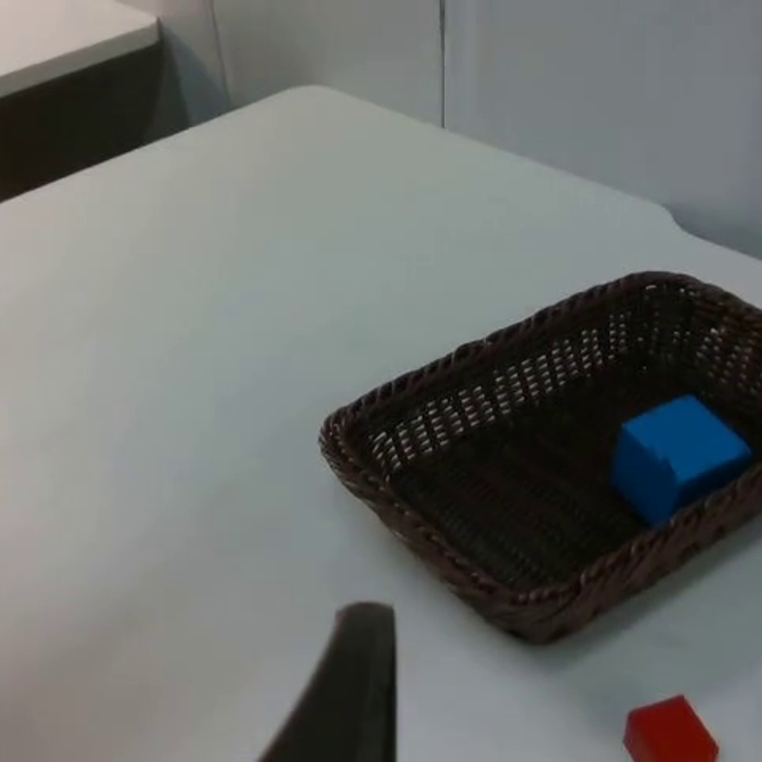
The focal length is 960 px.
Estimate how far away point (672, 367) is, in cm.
66.1
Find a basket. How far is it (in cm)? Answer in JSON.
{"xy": [494, 478], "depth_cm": 59.4}
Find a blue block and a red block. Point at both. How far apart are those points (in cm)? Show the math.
Blue block: pixel (677, 457), depth ~ 52.1 cm
Red block: pixel (669, 732), depth ~ 44.0 cm
Gap in the image plane ~ 12.3 cm
Depth gap = 52.1 - 44.0 = 8.1 cm
Distance = sqrt(gap in the image plane**2 + depth gap**2) = sqrt(12.3**2 + 8.1**2) = 14.7 cm
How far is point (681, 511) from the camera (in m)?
0.485
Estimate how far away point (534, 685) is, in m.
0.494
